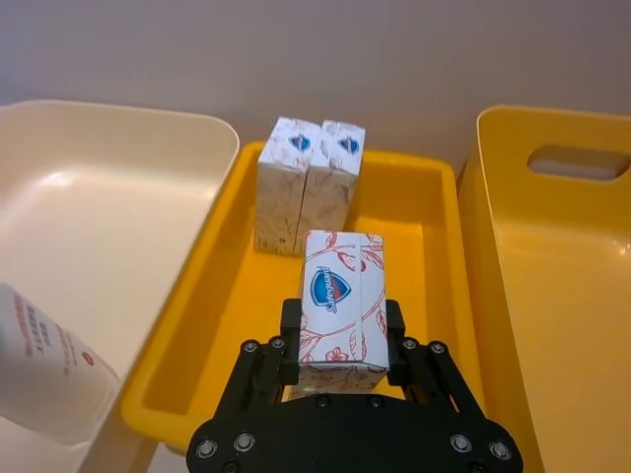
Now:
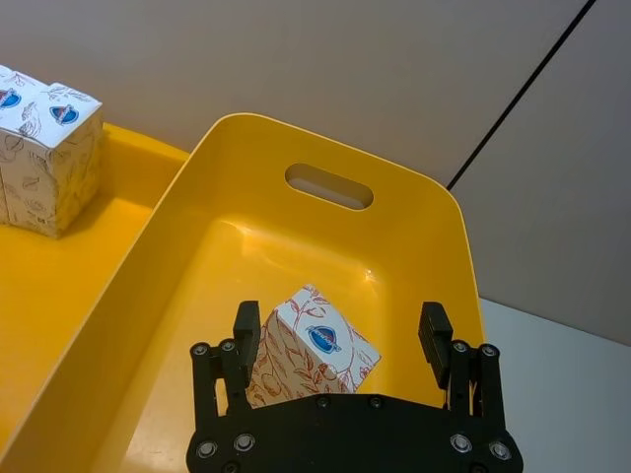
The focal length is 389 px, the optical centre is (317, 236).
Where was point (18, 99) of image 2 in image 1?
[307, 141]
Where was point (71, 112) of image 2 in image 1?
[352, 142]
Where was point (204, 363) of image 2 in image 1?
on the gripper
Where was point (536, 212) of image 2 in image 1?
out of view
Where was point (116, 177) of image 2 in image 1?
[363, 197]
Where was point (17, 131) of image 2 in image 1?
[327, 167]
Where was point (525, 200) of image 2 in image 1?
out of view
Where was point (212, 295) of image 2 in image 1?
hidden
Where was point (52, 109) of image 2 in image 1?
[340, 143]
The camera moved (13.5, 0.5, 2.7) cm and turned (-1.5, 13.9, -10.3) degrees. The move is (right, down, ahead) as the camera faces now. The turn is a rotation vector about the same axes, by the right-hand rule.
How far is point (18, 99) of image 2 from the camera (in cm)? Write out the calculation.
Same point in image 1: (307, 141)
Lens distortion: small
With the camera's turn undone = (307, 141) rotated by (1.5, -13.9, 10.3) degrees = (229, 118)
Shift in x = 229 - 18 = 211 px
Pixels from centre = 229 - 317 = -88 px
Depth = (focal length * move right - pixels from centre * move ahead) / shift = (389 * 13.5 - (-88) * 2.7) / 211 = (5251.5 - (-237.6)) / 211 = 5489.1 / 211 = 26.0 cm
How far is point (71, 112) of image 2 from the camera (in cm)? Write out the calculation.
Same point in image 1: (352, 142)
Lens distortion: small
With the camera's turn undone = (352, 142) rotated by (1.5, -13.9, 10.3) degrees = (275, 130)
Shift in x = 275 - 71 = 204 px
Pixels from centre = 275 - 317 = -42 px
Depth = (focal length * move right - pixels from centre * move ahead) / shift = (389 * 13.5 - (-42) * 2.7) / 204 = (5251.5 - (-113.4)) / 204 = 5364.9 / 204 = 26.3 cm
